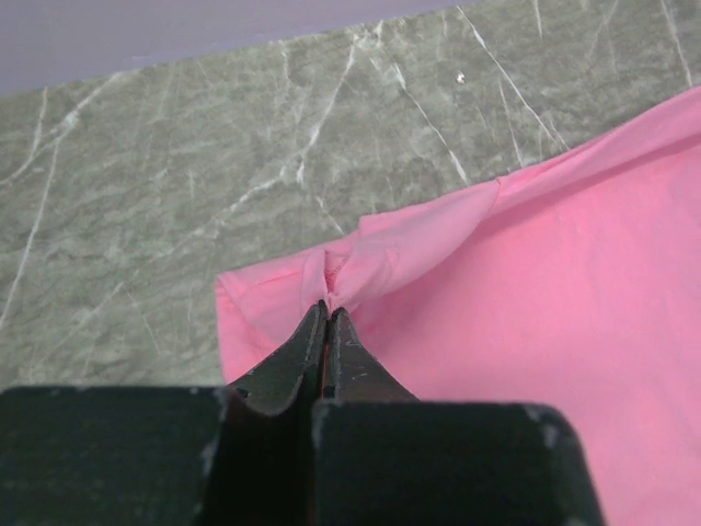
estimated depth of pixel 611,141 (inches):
15.3
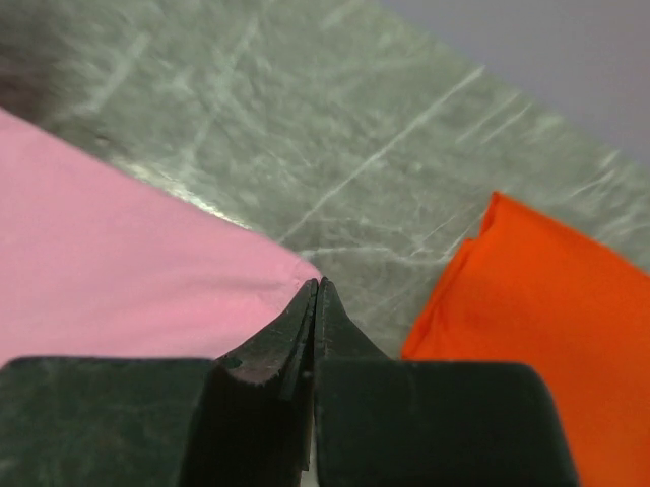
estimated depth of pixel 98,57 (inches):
16.2
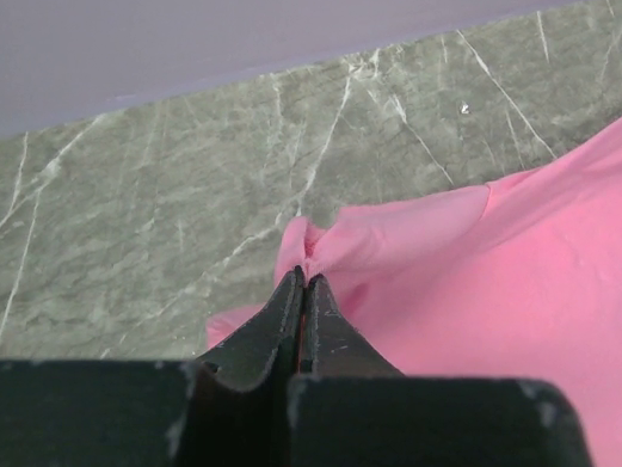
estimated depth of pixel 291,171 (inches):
15.9
